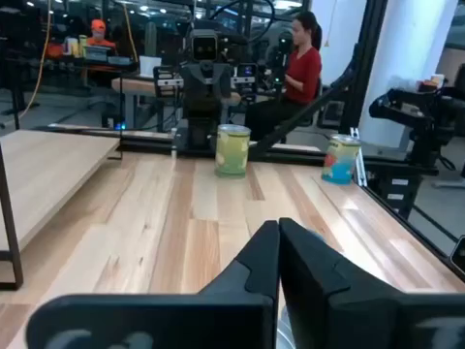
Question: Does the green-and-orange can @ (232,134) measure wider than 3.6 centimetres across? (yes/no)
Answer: yes

